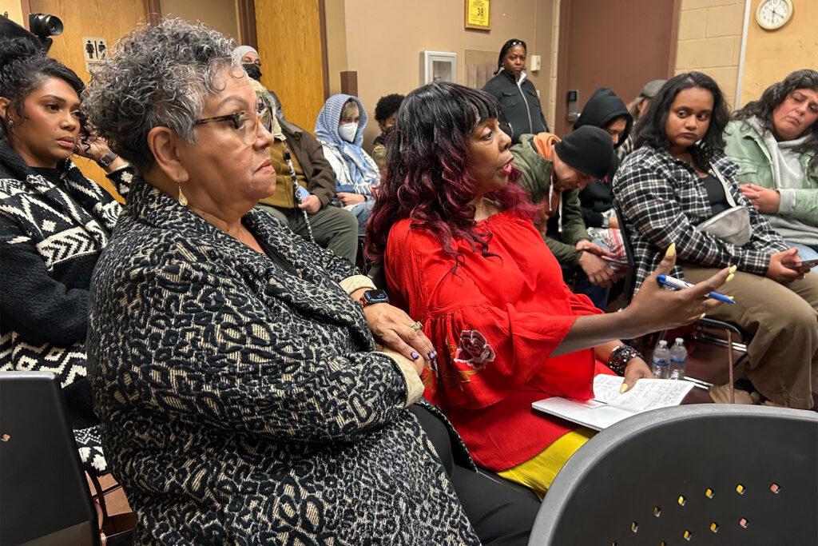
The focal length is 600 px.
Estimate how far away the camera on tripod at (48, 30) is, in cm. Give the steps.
Edge pixels: (46, 13), (46, 52)
Physical size ≈ 12.0 cm
Size in the image = 52 - 13 = 39 px
Depth = focal length × physical size / size in the image = 600 × 12.0 / 39 = 184.6 cm
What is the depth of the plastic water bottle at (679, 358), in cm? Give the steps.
Edge pixels: (679, 337), (677, 379)
Physical size ≈ 18.7 cm
Size in the image = √((679 - 677)² + (379 - 337)²) = 42 px
Depth = focal length × physical size / size in the image = 600 × 18.7 / 42 = 267.1 cm
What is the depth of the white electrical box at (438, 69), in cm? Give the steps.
Edge pixels: (420, 67), (456, 67)
Physical size ≈ 33.1 cm
Size in the image = 456 - 420 = 36 px
Depth = focal length × physical size / size in the image = 600 × 33.1 / 36 = 551.7 cm
